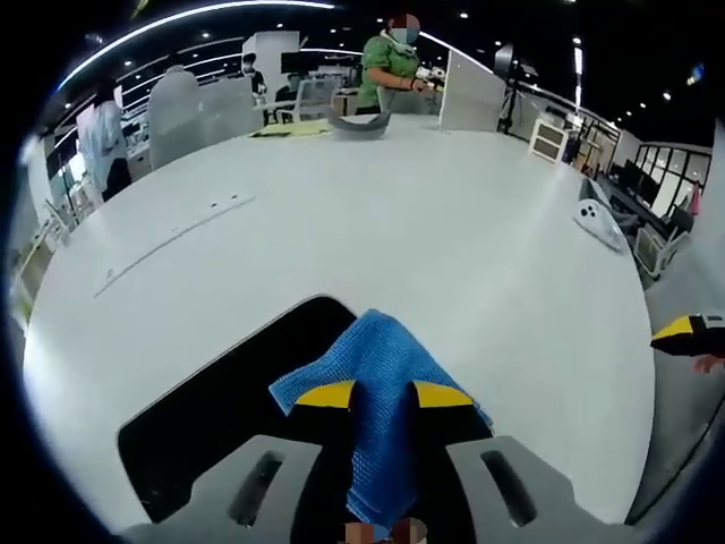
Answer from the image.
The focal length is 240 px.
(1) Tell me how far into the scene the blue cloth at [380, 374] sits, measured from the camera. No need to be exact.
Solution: 12 cm.
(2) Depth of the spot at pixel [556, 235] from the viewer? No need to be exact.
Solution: 30 cm.
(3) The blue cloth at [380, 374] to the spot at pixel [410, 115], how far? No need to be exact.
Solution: 141 cm.
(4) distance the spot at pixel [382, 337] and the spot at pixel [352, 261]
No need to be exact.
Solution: 10 cm.
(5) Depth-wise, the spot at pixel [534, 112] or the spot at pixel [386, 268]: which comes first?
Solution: The spot at pixel [386, 268].
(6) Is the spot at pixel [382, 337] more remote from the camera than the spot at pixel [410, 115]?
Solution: No.
